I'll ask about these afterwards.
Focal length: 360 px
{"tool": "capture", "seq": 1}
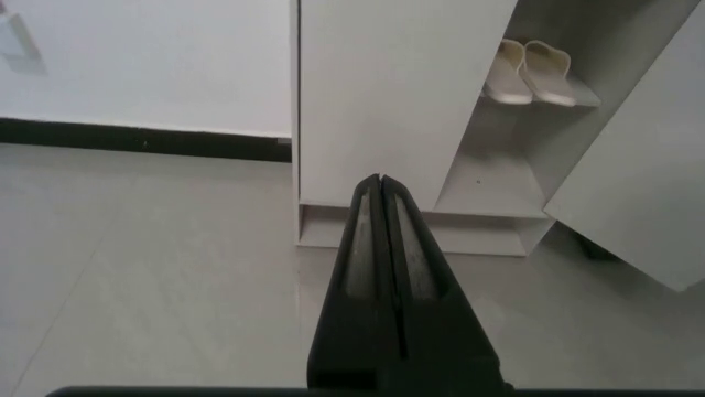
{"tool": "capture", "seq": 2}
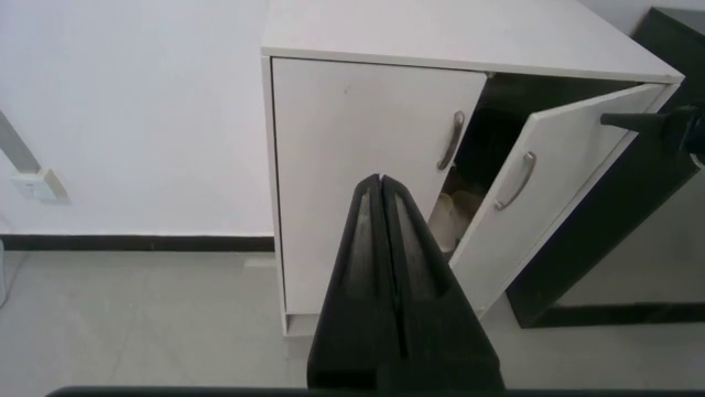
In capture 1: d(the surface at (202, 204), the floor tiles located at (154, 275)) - 17.3 centimetres
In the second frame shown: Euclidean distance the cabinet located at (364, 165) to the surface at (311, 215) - 11.7 centimetres
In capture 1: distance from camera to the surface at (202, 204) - 75.2 centimetres
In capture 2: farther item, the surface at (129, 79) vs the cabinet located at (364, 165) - the surface at (129, 79)
